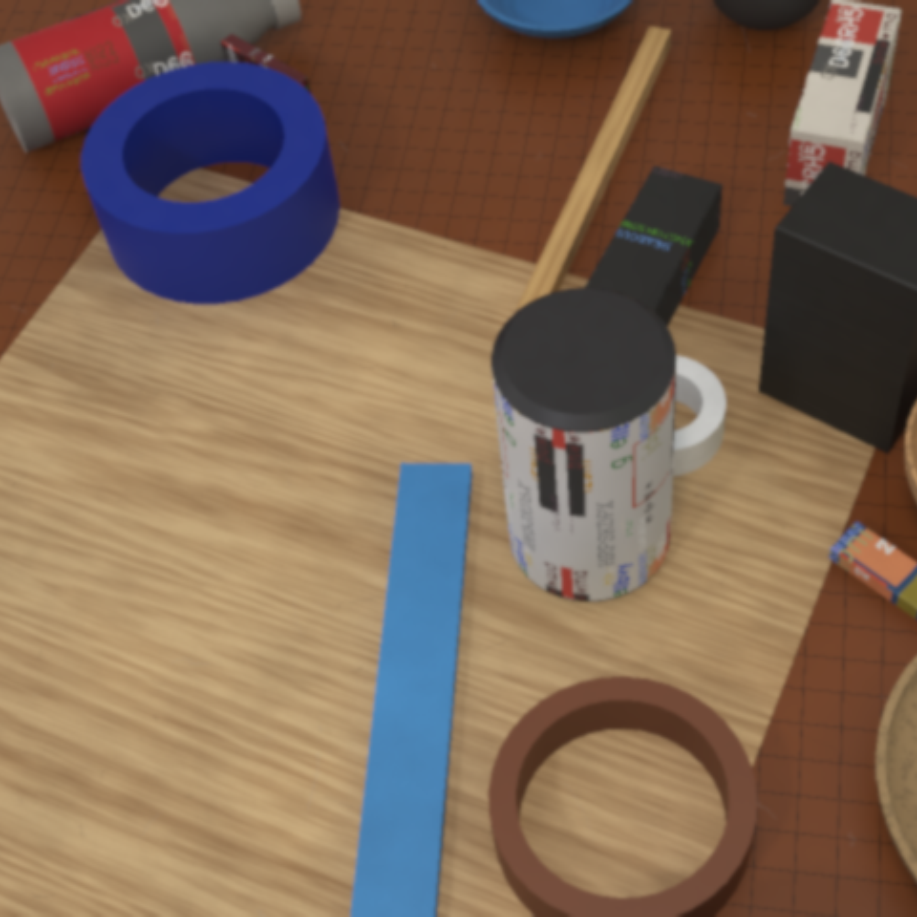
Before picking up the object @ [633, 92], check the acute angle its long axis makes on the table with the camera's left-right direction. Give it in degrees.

Approximately 69°

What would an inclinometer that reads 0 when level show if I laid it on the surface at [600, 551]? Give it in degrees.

Approximately 90°

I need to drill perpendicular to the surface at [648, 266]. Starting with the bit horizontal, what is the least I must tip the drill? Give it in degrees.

Approximately 90°

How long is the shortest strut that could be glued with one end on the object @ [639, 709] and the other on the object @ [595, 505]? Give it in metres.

Approximately 0.045 metres

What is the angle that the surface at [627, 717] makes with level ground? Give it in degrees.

Approximately 90°

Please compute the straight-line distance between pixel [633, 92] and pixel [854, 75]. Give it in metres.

Approximately 0.114 metres

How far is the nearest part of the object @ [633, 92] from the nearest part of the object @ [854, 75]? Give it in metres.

Approximately 0.080 metres

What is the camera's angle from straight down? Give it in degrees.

Approximately 36°

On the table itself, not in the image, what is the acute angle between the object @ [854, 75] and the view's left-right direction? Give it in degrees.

Approximately 71°

